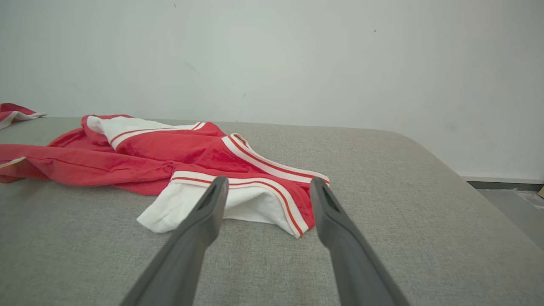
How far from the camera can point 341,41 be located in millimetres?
604

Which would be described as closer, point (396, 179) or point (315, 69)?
point (396, 179)

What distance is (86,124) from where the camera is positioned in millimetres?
299

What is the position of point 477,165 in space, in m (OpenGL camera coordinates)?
(0.858, -0.058, -0.826)

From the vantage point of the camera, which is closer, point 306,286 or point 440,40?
point 306,286

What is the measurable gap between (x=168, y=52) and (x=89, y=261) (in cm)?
63.4

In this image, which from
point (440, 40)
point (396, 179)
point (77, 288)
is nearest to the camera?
point (77, 288)

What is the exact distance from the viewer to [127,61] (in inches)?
25.77

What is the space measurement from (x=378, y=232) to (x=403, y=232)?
1.11 inches

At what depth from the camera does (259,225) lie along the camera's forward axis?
209mm

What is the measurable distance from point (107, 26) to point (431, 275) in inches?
35.70

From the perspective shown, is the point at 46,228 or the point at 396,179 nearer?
the point at 46,228

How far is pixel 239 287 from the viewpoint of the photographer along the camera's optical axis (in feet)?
0.537

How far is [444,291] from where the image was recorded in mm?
168

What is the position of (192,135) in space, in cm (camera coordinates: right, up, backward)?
(-10.7, 2.2, -28.7)

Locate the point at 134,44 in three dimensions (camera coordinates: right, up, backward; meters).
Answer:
(-0.418, 0.330, -0.628)

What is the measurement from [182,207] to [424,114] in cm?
82.7

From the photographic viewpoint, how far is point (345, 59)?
630 mm

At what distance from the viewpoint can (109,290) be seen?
0.156 metres

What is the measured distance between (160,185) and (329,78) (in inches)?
23.39

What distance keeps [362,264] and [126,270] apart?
0.192 metres

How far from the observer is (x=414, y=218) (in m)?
0.234

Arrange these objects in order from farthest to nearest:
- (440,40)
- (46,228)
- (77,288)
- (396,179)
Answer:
(440,40), (396,179), (46,228), (77,288)
